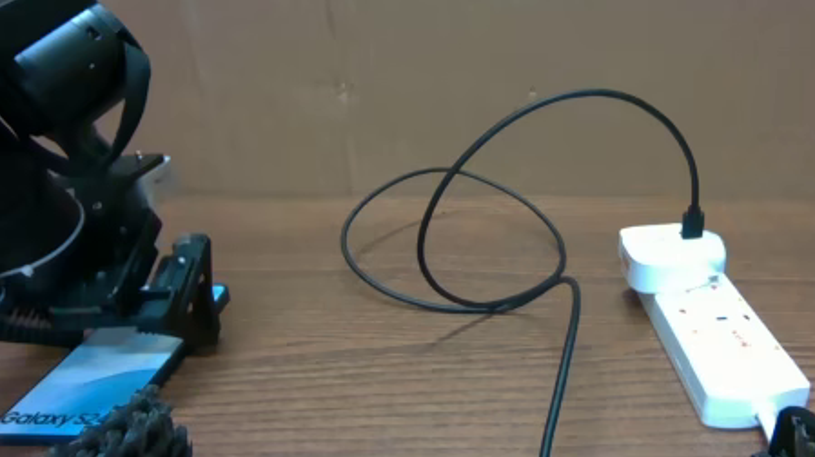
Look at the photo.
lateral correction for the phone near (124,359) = left
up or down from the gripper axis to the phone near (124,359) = down
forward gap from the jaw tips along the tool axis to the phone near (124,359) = 0.24 meters
